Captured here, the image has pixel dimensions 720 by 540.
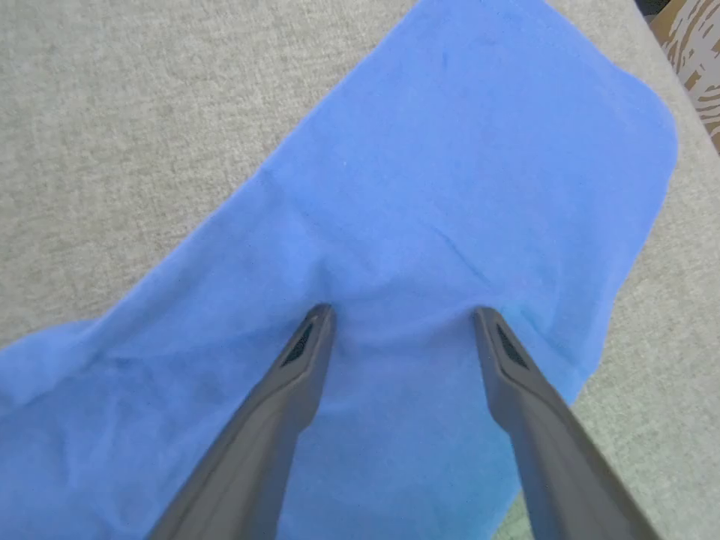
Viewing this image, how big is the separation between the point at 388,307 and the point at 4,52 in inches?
5.11

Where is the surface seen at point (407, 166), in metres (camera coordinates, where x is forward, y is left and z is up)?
(0.107, -0.014, 0.030)

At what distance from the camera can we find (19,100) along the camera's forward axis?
0.105m

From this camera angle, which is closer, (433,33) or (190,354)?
(190,354)

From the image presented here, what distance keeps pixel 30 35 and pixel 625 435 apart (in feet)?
0.679

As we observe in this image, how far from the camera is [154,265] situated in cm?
9.5

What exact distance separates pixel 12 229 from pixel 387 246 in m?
0.092

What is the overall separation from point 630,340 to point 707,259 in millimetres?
47

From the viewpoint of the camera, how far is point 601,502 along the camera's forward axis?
0.169 feet

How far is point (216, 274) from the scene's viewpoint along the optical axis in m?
0.097

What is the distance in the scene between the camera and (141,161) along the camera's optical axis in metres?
0.102

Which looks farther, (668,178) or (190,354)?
(668,178)

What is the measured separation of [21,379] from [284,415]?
5.9cm

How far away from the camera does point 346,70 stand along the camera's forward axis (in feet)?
0.369

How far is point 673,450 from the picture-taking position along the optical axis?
0.320ft

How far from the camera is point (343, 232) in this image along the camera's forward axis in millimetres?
101

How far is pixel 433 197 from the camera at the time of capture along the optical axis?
0.346 ft

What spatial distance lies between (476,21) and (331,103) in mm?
59

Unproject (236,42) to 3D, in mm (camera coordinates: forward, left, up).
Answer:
(113, 37, 68)

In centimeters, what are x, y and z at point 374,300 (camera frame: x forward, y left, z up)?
(10.0, -0.4, -0.8)
